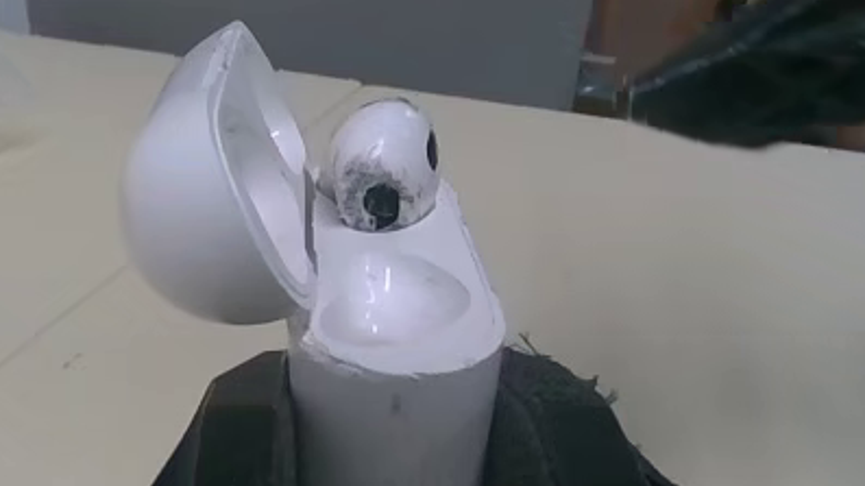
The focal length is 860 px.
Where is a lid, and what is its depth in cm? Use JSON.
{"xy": [214, 190], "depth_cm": 7.3}
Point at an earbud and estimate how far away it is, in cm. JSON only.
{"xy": [384, 158], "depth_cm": 8.3}
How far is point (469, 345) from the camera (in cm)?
7.6
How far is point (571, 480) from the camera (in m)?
0.07
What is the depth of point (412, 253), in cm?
8.3
